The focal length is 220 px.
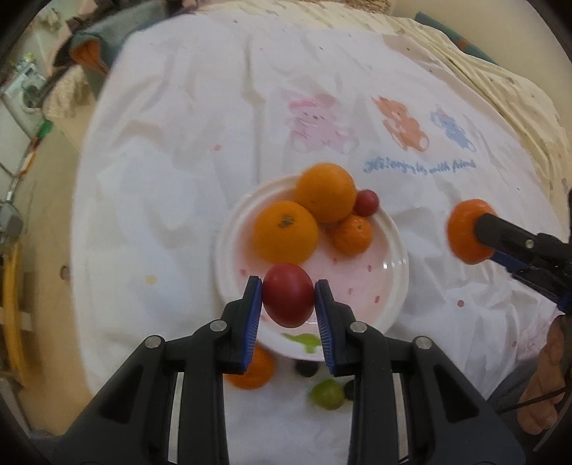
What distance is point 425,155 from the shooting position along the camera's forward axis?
1.005ft

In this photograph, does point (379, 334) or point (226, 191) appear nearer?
point (379, 334)

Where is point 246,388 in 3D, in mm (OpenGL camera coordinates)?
(-35, -135, -150)

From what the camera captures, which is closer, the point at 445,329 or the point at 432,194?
the point at 445,329

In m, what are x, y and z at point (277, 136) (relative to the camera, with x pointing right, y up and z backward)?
(-0.013, 0.125, -0.278)

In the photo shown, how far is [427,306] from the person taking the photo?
0.206 metres

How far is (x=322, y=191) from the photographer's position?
20.4 cm

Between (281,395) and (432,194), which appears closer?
(281,395)

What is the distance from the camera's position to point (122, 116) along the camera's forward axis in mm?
229

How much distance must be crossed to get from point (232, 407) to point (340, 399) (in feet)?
0.330

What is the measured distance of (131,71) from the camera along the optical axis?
22.7 cm

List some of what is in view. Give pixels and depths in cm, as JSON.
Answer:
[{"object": "red tomato", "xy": [287, 295], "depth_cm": 11.2}, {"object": "plate", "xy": [389, 286], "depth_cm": 21.0}]

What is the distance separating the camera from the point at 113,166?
0.216 m

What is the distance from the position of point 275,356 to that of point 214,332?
5.35 inches

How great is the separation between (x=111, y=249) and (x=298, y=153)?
0.835 ft

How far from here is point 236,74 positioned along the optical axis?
319mm

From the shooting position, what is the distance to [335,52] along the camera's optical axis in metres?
0.406
